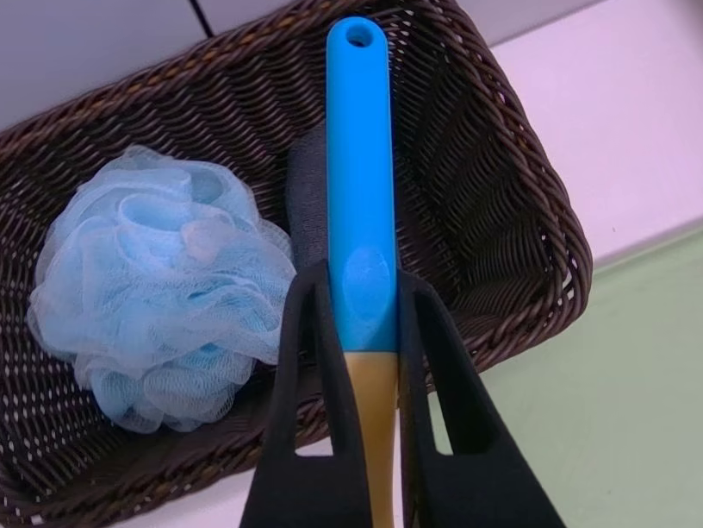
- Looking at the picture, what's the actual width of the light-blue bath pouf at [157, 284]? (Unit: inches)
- 5 inches
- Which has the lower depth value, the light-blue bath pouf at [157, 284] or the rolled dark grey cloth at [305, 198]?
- the light-blue bath pouf
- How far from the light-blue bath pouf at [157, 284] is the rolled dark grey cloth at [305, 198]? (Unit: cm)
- 10 centimeters
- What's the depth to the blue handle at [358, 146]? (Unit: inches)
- 4 inches
